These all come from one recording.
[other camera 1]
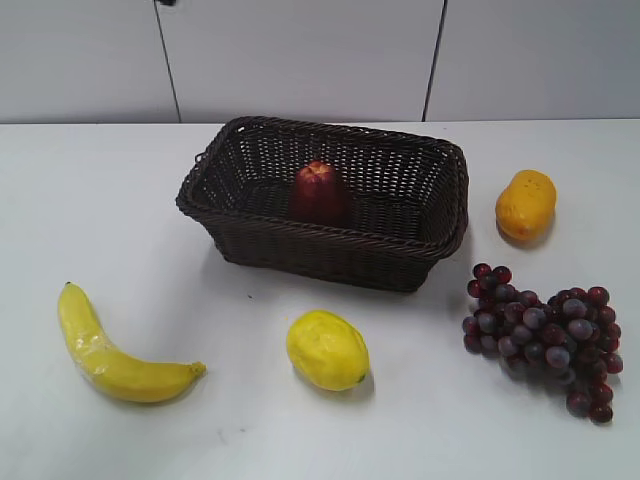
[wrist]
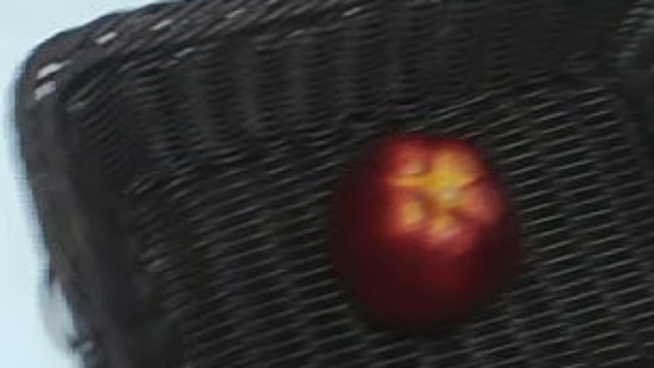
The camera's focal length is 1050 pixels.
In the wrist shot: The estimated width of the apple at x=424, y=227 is 0.066 metres.
